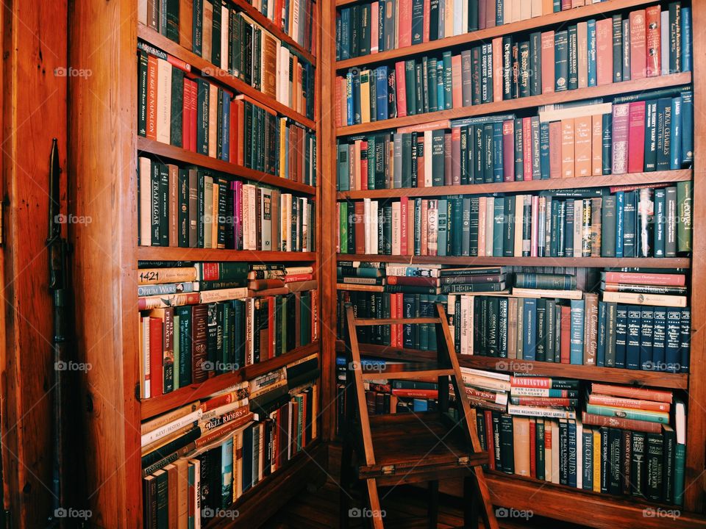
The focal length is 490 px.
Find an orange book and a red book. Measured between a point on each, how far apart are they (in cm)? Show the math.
Orange book: at (604, 51), depth ~ 162.3 cm
Red book: at (653, 41), depth ~ 156.5 cm
Gap in the image plane ~ 12.7 cm
Depth gap = 162.3 - 156.5 = 5.8 cm
Straight-line distance = sqrt(gap in the image plane**2 + depth gap**2) = sqrt(12.7**2 + 5.8**2) = 14.0 cm
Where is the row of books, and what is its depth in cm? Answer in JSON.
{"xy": [512, 70], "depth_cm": 175.0}
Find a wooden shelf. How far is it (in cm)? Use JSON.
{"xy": [523, 186], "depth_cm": 173.3}
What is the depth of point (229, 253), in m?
1.544
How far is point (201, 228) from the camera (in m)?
1.461
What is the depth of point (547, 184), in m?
1.700
